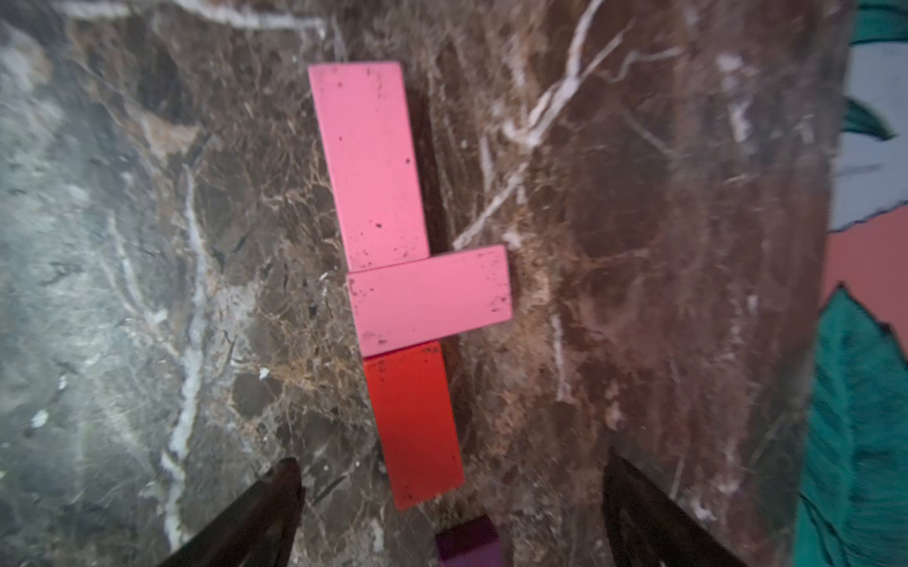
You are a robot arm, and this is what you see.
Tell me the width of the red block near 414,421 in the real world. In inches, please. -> 1.2 inches
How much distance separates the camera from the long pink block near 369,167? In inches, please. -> Close to 4.2 inches.
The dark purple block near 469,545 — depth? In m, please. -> Somewhere near 0.145 metres.
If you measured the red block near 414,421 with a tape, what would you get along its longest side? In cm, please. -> I'd guess 6.1 centimetres.
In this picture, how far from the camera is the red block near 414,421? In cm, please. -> Around 12.6 centimetres.
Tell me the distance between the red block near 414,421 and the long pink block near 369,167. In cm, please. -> Straight line: 9.0 centimetres.
